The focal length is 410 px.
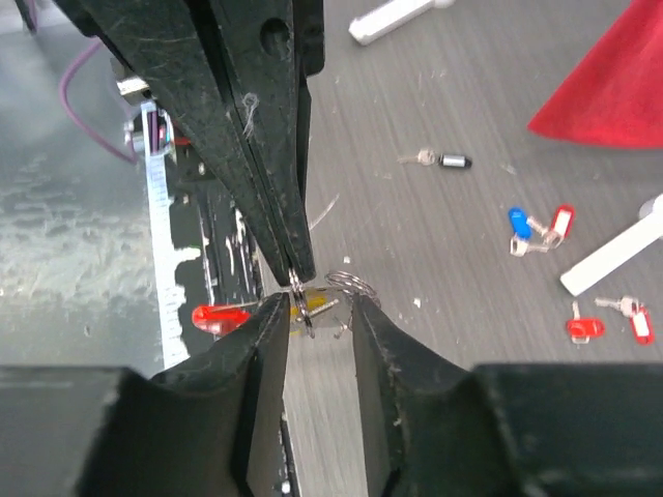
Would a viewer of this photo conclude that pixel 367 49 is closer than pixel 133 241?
No

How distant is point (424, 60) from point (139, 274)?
1.757ft

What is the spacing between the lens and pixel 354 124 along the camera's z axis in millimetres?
608

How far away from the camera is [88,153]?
1.967 ft

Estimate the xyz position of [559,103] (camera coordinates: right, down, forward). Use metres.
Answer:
(0.241, -0.155, 0.415)

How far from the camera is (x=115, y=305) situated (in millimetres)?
528

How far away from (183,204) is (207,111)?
49.3 cm

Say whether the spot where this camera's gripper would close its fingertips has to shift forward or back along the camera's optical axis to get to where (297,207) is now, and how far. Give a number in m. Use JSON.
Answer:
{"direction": "back", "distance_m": 0.020}

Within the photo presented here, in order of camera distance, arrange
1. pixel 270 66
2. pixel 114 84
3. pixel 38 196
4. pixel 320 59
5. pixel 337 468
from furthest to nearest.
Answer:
pixel 114 84
pixel 38 196
pixel 337 468
pixel 320 59
pixel 270 66

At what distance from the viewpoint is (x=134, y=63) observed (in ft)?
0.318

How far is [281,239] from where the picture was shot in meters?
0.136

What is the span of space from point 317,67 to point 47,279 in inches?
21.35

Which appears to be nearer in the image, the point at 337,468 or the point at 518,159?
the point at 337,468

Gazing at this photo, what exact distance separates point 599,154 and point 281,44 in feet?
2.084

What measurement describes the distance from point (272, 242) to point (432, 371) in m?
0.074

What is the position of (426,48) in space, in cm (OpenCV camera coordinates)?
(16.1, -33.0, 65.0)

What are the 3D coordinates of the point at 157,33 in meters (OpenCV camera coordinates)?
(-0.039, -0.051, 0.094)

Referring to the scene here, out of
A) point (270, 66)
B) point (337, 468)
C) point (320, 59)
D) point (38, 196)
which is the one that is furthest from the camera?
point (38, 196)

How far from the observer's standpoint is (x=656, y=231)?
0.523 meters

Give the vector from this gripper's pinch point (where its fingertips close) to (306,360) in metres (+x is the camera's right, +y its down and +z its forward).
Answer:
(-0.022, 0.115, 0.354)

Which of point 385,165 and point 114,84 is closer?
point 385,165

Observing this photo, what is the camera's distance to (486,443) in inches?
1.35

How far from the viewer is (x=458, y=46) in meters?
0.650

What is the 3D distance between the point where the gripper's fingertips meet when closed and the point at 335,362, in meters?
0.372

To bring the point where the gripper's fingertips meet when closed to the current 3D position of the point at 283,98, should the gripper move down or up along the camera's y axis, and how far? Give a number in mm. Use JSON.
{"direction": "up", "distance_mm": 60}

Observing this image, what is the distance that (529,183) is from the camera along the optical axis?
572mm

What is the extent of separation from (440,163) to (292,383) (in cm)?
36.5
